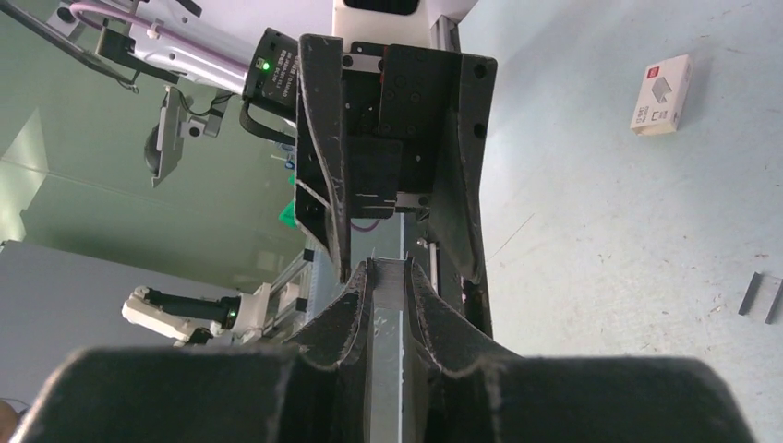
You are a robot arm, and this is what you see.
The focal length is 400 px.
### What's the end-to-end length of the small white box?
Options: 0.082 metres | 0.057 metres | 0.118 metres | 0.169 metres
0.057 metres

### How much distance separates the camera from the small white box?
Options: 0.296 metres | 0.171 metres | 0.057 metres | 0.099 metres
0.296 metres

